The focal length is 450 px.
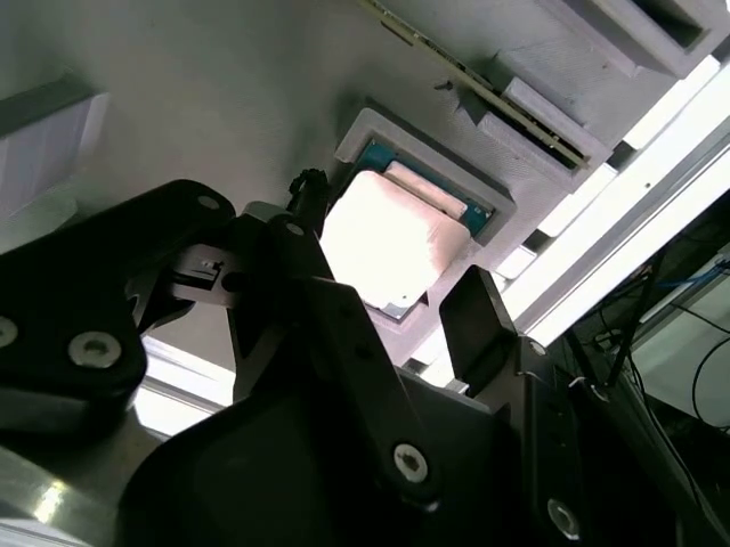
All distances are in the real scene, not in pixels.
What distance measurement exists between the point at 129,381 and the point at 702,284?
1.272m

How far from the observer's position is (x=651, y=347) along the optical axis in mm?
1146

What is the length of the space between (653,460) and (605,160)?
0.094 meters

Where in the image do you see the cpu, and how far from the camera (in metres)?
(394, 239), 0.146 metres

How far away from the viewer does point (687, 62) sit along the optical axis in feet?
0.350

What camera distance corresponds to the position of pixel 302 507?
0.060 metres

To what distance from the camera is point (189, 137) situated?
145 millimetres

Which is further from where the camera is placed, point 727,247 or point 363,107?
point 727,247

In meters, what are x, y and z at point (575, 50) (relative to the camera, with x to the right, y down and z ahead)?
(0.061, -0.063, 0.129)

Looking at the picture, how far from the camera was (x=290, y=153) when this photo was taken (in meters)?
0.147

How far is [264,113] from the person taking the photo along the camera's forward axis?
14.0cm

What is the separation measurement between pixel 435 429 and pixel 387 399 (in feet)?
0.048

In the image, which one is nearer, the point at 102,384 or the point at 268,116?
the point at 102,384

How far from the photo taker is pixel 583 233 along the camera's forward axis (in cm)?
16.7

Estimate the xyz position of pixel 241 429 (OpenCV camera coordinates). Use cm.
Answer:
(-1.8, 2.3, 6.6)

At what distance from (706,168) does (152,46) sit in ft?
0.596

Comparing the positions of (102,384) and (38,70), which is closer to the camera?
(102,384)

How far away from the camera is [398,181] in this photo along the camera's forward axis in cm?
13.7
